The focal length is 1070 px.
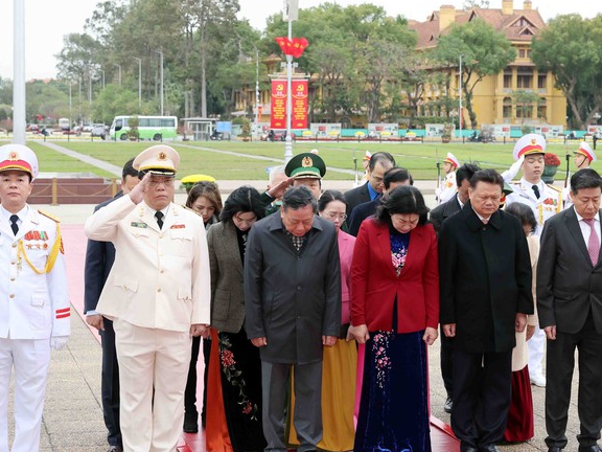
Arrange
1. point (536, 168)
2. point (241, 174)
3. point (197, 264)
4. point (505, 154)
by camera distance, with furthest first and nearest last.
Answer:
point (505, 154)
point (241, 174)
point (536, 168)
point (197, 264)

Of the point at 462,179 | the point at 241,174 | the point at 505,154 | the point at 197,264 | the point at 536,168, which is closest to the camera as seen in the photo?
the point at 197,264

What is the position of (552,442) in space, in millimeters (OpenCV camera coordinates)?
(1461, 1254, 6221)

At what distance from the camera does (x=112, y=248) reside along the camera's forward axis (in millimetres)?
6259

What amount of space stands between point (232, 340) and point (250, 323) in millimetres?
368

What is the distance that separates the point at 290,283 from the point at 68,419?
2.10 metres

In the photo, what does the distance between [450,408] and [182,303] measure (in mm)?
2345

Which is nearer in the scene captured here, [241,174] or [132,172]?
[132,172]

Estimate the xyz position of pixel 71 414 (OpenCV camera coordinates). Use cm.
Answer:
(-153, 126, 721)

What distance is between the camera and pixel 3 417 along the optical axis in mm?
5623

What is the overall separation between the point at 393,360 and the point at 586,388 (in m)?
1.19

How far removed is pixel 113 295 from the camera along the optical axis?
573 cm

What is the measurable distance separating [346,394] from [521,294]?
1197 mm

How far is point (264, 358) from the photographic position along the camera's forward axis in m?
6.04

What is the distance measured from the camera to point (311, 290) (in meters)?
5.98

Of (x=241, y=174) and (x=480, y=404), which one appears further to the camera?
(x=241, y=174)

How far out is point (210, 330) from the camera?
6325 mm

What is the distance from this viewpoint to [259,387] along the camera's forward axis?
6.36 m

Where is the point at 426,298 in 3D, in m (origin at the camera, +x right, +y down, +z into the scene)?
(0.72, 0.42, 6.13)

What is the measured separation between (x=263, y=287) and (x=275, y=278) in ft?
0.35

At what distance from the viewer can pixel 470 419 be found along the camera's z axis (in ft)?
20.5

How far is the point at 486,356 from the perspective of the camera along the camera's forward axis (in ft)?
20.5
